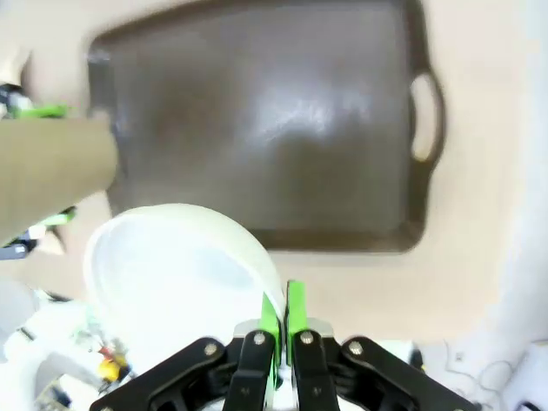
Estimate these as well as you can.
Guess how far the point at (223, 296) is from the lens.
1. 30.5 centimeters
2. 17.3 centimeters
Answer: 2.
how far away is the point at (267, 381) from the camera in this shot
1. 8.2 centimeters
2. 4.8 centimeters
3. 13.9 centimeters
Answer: 1.
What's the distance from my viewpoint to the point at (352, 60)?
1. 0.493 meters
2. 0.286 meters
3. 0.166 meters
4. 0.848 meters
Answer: 2.
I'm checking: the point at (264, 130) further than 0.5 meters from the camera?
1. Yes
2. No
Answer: 2.
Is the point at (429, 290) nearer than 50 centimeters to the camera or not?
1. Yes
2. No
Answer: 1.
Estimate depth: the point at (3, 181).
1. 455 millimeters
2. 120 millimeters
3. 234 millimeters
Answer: 2.
